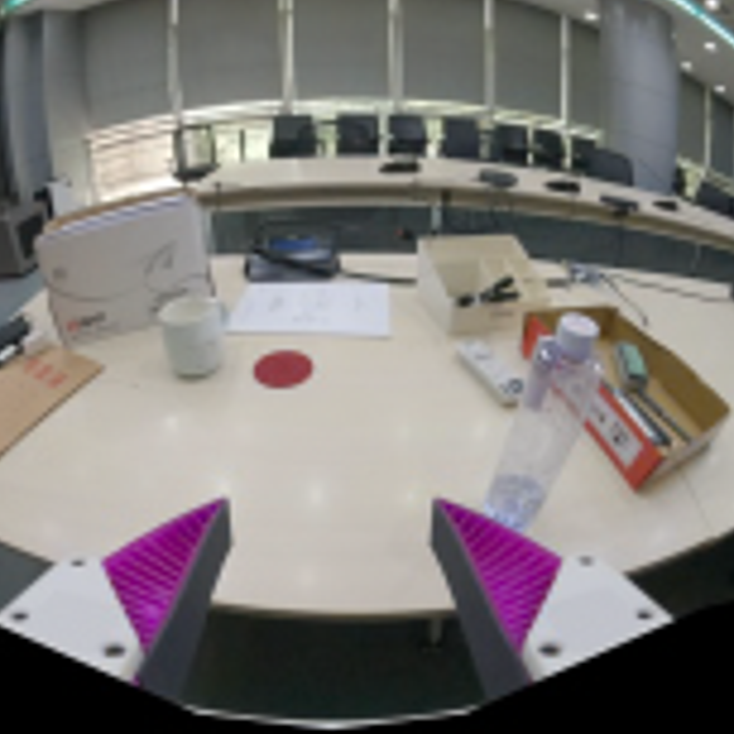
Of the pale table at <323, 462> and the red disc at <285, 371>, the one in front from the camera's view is the pale table.
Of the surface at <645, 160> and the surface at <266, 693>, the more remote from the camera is the surface at <645, 160>.
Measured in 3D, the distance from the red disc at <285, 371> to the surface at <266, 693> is 39 inches.
